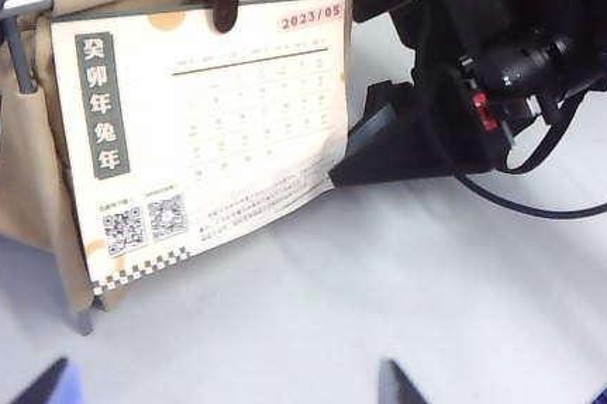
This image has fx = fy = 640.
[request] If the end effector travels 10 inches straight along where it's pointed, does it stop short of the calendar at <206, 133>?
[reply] No
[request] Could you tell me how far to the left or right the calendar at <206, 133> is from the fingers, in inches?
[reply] Left by 1 inch
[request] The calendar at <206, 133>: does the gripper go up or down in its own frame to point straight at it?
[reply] Down
